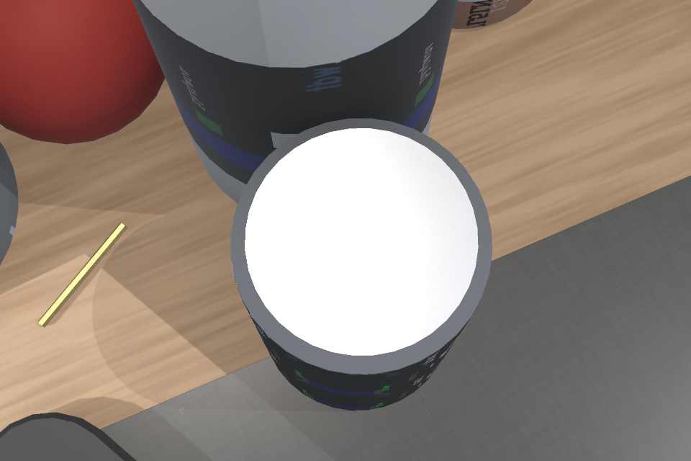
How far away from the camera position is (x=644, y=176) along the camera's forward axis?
1.376 feet

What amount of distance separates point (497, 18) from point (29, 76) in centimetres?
16.8

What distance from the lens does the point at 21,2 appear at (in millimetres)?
361

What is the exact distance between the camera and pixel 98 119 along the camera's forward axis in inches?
15.00

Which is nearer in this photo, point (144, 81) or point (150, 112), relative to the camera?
point (144, 81)

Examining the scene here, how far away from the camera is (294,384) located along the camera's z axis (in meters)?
0.385

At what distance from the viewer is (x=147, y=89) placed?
38.7 centimetres

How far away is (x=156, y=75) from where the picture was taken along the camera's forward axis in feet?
1.271

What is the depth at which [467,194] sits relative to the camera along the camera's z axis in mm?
292

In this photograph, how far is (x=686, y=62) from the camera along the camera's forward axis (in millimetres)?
429

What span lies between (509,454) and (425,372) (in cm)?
7.7

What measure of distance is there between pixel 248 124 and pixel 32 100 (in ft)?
0.312

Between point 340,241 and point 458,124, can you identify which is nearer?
point 340,241

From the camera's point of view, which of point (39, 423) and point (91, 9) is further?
point (39, 423)

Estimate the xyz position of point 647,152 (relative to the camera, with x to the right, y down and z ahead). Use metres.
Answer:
(0.109, -0.028, 0.421)

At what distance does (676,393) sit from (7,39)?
0.251 m

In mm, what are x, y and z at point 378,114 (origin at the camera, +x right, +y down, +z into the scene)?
(9, -31, 314)
